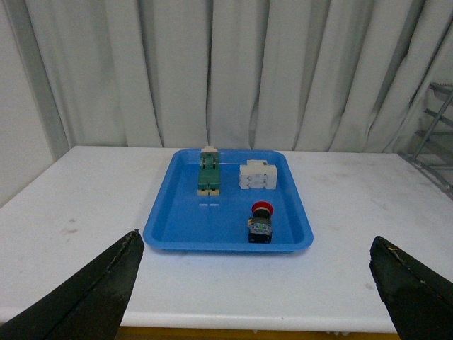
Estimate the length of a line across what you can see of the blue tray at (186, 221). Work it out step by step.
Real size ≈ 26.1 cm
Opposite edges: (156, 199), (301, 202)
Apparent size = √((301 - 156)² + (202 - 199)²) = 145 px
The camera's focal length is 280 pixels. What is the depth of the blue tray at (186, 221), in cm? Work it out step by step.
Depth = focal length × real size / apparent size = 280 × 26.1 / 145 = 50.4 cm
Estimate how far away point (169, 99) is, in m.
0.671
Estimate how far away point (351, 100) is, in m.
0.662
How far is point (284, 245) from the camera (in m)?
0.424
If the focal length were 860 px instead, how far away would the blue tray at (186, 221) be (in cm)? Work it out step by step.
Depth = focal length × real size / apparent size = 860 × 26.1 / 145 = 154.8 cm
